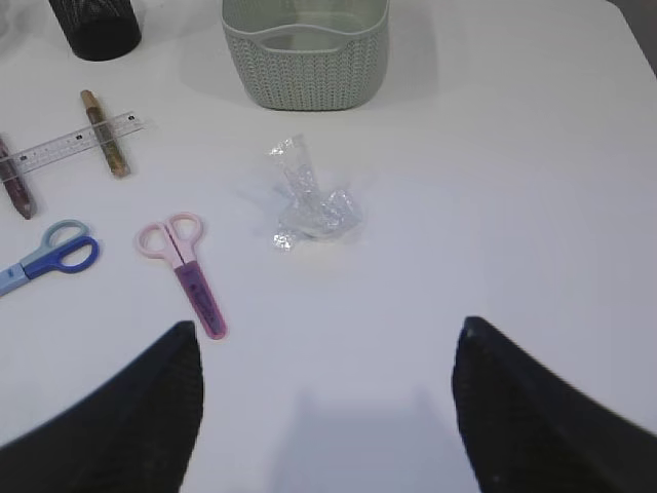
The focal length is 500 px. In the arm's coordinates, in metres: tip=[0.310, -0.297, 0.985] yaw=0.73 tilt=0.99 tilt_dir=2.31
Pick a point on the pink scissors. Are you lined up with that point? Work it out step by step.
Pink scissors: pixel (184, 269)
Spot straight below the gripper: (323, 465)
Gap right in the picture ~ -0.105 m
Gap up in the picture ~ 0.140 m
Picture right, in the arm's axes = (cos(yaw), sin(yaw)) = (cos(0.73), sin(0.73)) = (0.745, 0.667)
Picture up, in the arm's axes = (-sin(yaw), cos(yaw)) = (-0.667, 0.745)
Move = gap right * picture right + gap up * picture up = -0.105 * (0.745, 0.667) + 0.140 * (-0.667, 0.745) = (-0.172, 0.034) m
Target = tip + move = (0.310, -0.297) + (-0.172, 0.034) = (0.138, -0.263) m
Distance to move = sqrt((-0.172)**2 + 0.034**2) = 0.175 m
Lined up (within 0.02 m)? 0.175 >= 0.02, so no
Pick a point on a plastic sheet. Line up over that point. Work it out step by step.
Plastic sheet: pixel (308, 201)
Spot straight below the gripper: (323, 465)
Gap right in the picture ~ -0.011 m
Gap up in the picture ~ 0.208 m
Picture right, in the arm's axes = (cos(yaw), sin(yaw)) = (cos(0.73), sin(0.73)) = (0.745, 0.667)
Picture up, in the arm's axes = (-sin(yaw), cos(yaw)) = (-0.667, 0.745)
Move = gap right * picture right + gap up * picture up = -0.011 * (0.745, 0.667) + 0.208 * (-0.667, 0.745) = (-0.147, 0.148) m
Target = tip + move = (0.310, -0.297) + (-0.147, 0.148) = (0.163, -0.149) m
Distance to move = sqrt((-0.147)**2 + 0.148**2) = 0.209 m
Lined up before the move (within 0.02 m)? 0.209 >= 0.02, so no
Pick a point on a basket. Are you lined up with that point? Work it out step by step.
Basket: pixel (306, 58)
Spot straight below the gripper: (323, 465)
Gap right in the picture ~ -0.012 m
Gap up in the picture ~ 0.317 m
Picture right, in the arm's axes = (cos(yaw), sin(yaw)) = (cos(0.73), sin(0.73)) = (0.745, 0.667)
Picture up, in the arm's axes = (-sin(yaw), cos(yaw)) = (-0.667, 0.745)
Move = gap right * picture right + gap up * picture up = -0.012 * (0.745, 0.667) + 0.317 * (-0.667, 0.745) = (-0.220, 0.228) m
Target = tip + move = (0.310, -0.297) + (-0.220, 0.228) = (0.090, -0.069) m
Distance to move = sqrt((-0.220)**2 + 0.228**2) = 0.317 m
Lined up (within 0.02 m)? 0.317 >= 0.02, so no
